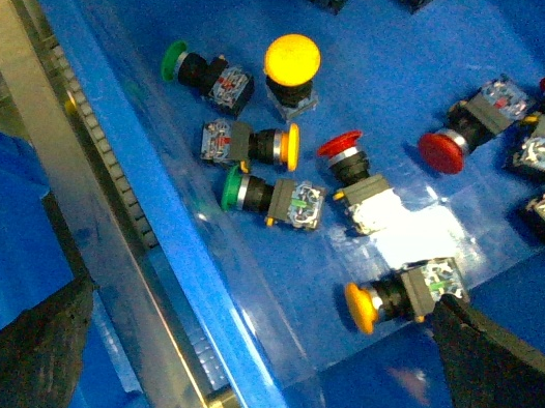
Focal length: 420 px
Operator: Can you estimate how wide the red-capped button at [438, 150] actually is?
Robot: About 0.037m
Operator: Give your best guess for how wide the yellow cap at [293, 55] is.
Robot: About 0.037m
